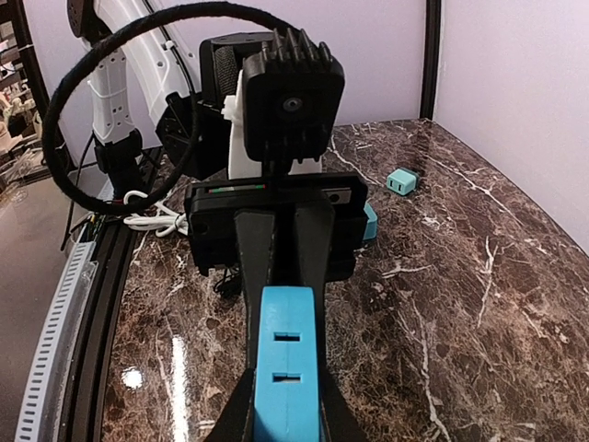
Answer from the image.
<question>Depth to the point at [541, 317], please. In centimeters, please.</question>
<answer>29.1 centimeters</answer>
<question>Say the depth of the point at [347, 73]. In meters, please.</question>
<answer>0.730 meters</answer>
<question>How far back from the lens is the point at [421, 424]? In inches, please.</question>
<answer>9.1 inches</answer>
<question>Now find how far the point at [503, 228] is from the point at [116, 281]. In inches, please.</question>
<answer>23.4 inches</answer>
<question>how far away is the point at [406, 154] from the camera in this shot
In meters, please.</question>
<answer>0.619 meters</answer>
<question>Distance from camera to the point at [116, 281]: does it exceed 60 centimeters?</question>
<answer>no</answer>
